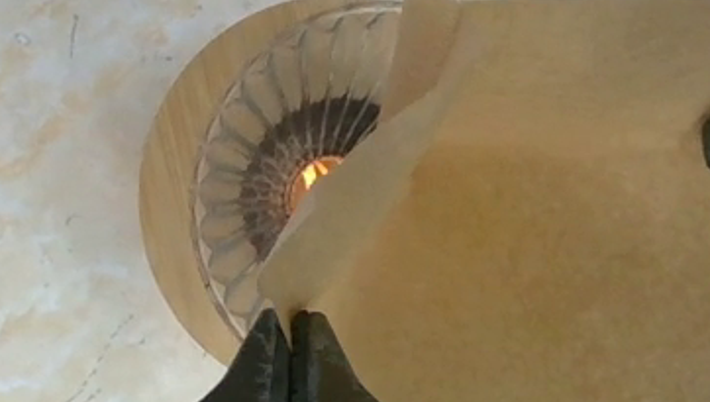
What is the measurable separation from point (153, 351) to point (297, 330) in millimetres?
262

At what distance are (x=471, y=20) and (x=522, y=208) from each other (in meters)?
0.05

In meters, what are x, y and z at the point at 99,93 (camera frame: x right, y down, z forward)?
(-0.113, -0.048, 0.368)

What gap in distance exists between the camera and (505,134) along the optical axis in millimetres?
164

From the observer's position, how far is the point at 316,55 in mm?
247

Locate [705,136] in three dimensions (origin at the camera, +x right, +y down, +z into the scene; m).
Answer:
(0.062, -0.011, 0.155)

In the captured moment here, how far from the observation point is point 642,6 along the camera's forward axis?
5.10 inches

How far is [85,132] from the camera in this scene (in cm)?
36.7

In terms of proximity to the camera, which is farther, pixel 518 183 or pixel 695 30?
pixel 518 183

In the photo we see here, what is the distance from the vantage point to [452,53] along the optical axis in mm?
144

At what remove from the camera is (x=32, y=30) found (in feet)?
1.18

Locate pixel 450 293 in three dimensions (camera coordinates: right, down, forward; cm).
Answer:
(1.9, 1.9, 17.5)

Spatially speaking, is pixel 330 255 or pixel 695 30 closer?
pixel 695 30

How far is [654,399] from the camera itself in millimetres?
173

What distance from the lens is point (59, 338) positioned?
1.203ft

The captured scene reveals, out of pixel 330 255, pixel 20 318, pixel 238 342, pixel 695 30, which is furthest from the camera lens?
pixel 20 318

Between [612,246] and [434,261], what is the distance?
0.04 meters

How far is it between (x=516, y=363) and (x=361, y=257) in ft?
0.13

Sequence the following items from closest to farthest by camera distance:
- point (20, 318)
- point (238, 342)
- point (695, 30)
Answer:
point (695, 30)
point (238, 342)
point (20, 318)

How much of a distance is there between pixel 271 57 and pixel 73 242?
173mm

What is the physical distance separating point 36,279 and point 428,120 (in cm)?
26.6

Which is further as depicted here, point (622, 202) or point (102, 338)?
point (102, 338)

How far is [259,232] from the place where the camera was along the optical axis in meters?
0.24
